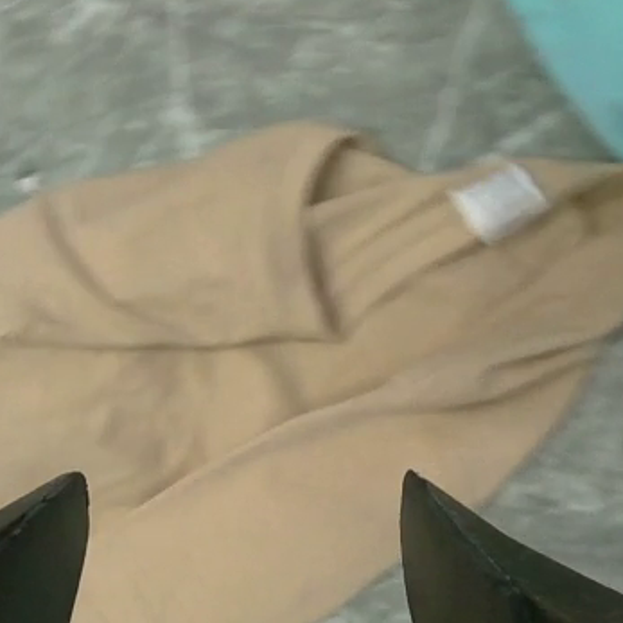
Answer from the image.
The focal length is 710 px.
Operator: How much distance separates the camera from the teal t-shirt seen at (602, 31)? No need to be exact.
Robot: 25 cm
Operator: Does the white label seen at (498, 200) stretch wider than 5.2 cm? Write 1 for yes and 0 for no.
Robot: 0
